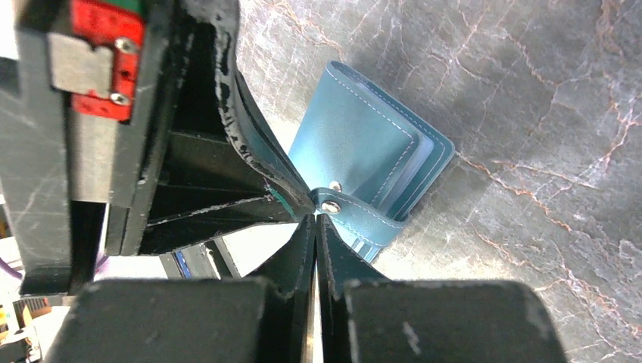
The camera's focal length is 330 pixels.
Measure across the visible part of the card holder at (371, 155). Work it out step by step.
Real size ≈ 6.9 cm
Opposite edges: (302, 122), (414, 204)
Size in the image = √((414 − 302)² + (204 − 122)²) = 139 px
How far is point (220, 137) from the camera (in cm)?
8.8
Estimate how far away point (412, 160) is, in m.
0.134
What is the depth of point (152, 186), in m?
0.086
